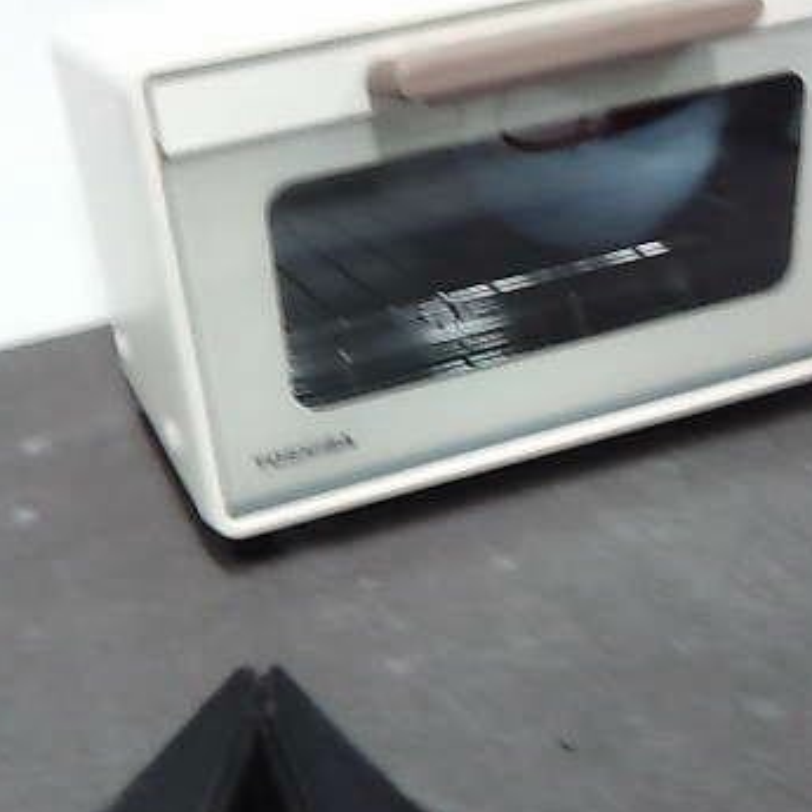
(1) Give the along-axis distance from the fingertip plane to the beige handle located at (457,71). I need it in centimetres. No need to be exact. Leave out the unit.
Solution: 26
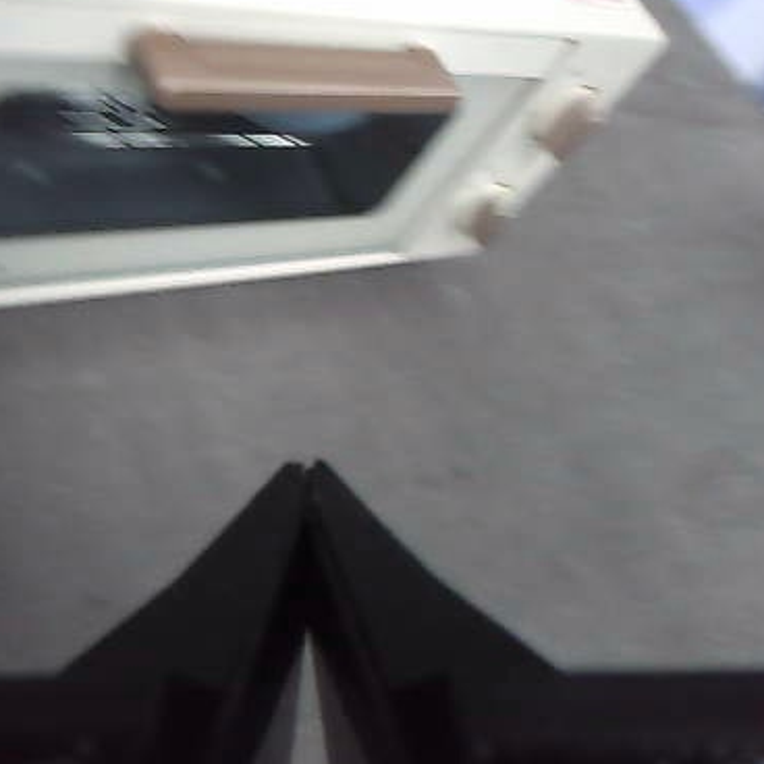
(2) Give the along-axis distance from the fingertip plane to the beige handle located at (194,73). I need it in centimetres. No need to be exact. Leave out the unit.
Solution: 22
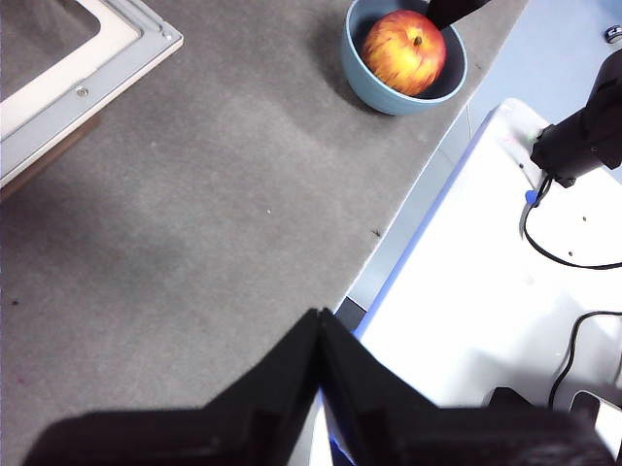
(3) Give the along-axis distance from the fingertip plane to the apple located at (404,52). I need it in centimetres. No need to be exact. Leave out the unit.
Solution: 30
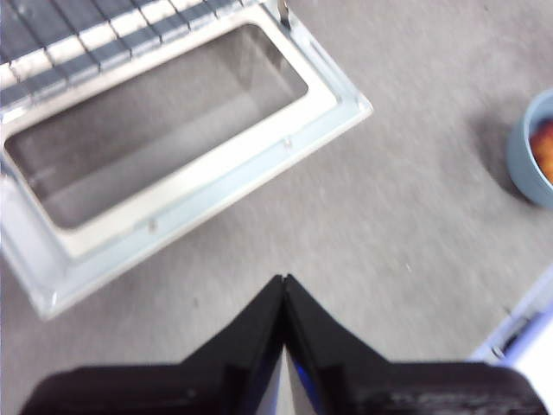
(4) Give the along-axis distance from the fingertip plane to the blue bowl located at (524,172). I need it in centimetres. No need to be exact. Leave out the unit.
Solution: 24
